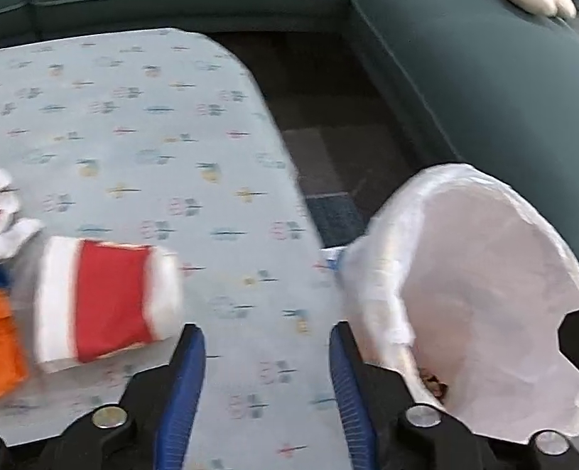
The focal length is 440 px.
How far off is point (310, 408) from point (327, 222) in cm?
68.1

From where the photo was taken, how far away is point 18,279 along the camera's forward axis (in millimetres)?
258

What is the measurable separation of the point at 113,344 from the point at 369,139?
96.4 centimetres

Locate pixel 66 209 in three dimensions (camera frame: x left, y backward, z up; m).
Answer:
(0.166, -0.296, 0.019)

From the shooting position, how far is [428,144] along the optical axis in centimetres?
77.1

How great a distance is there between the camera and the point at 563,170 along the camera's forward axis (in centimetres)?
57.8

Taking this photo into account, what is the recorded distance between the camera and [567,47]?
804mm

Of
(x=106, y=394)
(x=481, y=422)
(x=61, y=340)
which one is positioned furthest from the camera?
(x=481, y=422)

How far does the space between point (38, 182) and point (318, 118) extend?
2.845 feet

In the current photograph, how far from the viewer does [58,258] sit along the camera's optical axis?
0.24 meters

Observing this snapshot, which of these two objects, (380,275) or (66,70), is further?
(66,70)

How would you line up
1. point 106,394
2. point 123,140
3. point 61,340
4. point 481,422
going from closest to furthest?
1. point 61,340
2. point 106,394
3. point 123,140
4. point 481,422

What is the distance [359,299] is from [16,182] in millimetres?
277

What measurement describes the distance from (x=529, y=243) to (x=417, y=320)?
17.2 cm

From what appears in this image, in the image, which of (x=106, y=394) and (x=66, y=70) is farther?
(x=66, y=70)

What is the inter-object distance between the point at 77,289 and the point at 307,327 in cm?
15.4

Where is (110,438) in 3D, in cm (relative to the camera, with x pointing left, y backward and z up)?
(3.3, -7.1, -3.9)

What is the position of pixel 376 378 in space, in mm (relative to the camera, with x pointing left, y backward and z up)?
(-21, -97, -33)

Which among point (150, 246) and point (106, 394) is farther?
point (150, 246)

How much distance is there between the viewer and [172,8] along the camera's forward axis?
2.495 ft

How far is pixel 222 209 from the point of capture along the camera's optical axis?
33.1 centimetres

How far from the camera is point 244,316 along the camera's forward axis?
0.29 metres

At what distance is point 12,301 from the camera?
0.819ft
